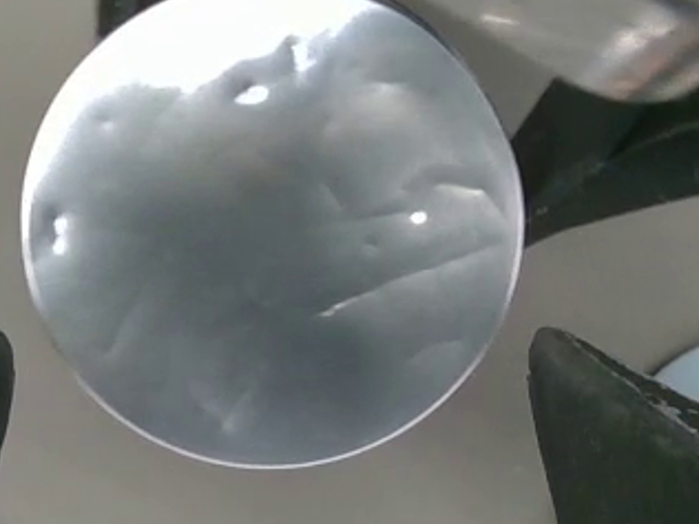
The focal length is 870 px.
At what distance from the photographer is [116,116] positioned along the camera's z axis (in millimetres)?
137

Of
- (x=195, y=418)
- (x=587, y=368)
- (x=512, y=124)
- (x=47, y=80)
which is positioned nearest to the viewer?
(x=587, y=368)

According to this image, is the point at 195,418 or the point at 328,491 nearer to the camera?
the point at 195,418

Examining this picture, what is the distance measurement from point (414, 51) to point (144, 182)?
0.049 metres

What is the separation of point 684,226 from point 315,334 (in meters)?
0.163

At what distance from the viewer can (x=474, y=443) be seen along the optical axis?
0.276 metres

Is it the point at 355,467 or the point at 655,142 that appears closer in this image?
the point at 655,142

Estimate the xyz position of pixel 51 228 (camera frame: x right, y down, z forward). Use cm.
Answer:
(-4.9, -0.6, 14.0)

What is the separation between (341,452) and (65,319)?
54mm

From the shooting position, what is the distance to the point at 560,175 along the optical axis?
154 millimetres

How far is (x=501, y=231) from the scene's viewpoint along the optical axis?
0.149m

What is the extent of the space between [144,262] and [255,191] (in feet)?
0.072

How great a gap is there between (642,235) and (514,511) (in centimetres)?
9.6

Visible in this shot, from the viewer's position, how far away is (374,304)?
0.149 metres

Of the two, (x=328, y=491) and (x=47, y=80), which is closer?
(x=47, y=80)

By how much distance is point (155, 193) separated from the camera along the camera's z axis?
14.0 cm

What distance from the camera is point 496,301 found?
0.497 ft

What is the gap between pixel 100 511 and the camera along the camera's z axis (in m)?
0.262

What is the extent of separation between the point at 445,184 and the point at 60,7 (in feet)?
0.443

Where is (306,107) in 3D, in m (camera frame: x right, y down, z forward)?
(-0.007, -0.025, 0.140)

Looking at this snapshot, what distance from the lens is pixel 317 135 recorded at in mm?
141

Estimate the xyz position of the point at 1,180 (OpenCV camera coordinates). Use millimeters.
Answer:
(-97, -23, 234)

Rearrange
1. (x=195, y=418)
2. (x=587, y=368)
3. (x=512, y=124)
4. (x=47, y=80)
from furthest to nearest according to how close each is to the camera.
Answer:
(x=512, y=124) > (x=47, y=80) > (x=195, y=418) > (x=587, y=368)
